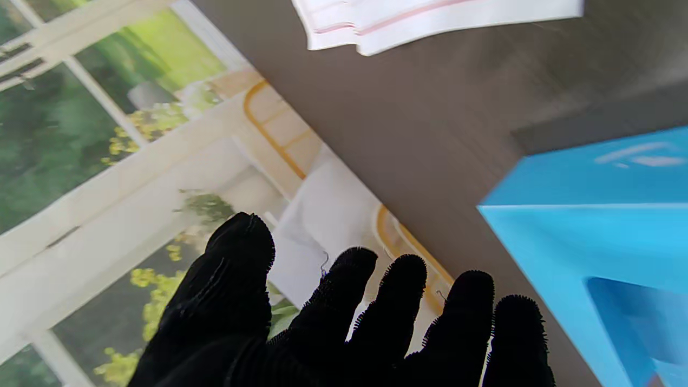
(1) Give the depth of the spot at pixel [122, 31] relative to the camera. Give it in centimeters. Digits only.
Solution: 45.5
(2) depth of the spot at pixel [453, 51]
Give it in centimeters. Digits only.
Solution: 20.6
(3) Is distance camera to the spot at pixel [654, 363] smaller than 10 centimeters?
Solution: No.
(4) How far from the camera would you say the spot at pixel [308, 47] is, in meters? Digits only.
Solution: 0.334
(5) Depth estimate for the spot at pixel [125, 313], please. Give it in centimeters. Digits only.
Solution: 33.8
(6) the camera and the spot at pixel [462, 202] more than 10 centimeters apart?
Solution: Yes.
